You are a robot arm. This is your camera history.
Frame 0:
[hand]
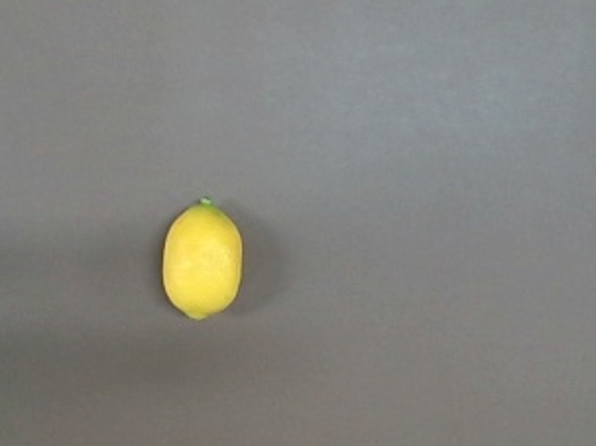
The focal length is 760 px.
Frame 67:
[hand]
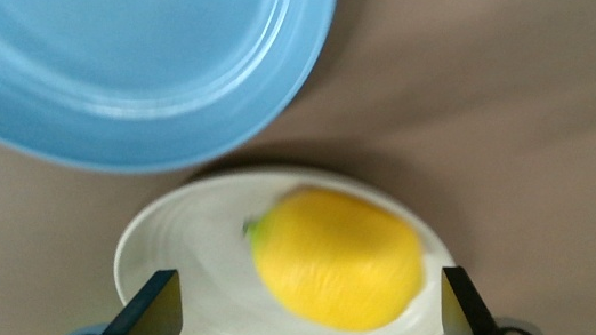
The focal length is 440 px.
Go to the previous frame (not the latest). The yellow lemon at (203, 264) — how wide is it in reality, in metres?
0.062
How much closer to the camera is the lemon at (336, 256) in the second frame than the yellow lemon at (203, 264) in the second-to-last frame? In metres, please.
0.365
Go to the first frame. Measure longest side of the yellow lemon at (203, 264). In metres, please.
0.094
